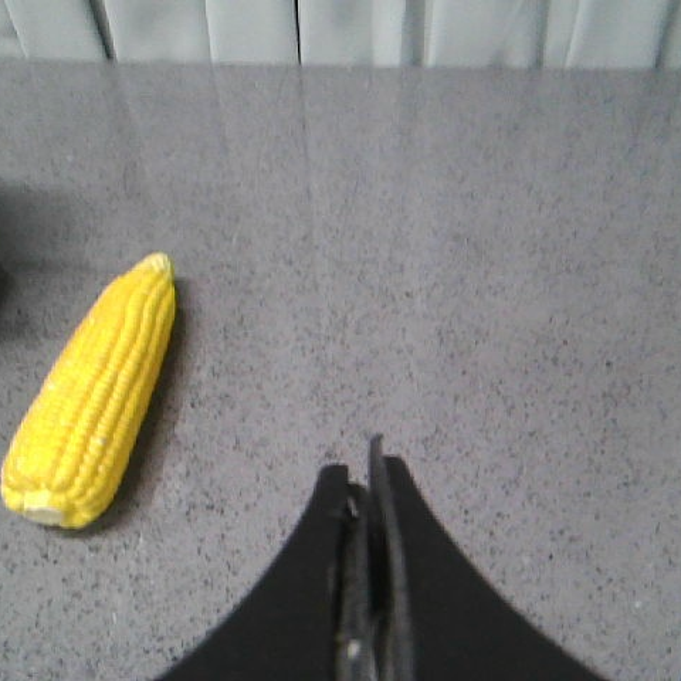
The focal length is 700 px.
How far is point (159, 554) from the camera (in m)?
0.318
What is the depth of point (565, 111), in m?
0.629
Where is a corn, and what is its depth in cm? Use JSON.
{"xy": [64, 467], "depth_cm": 30.3}
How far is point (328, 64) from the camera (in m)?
0.711
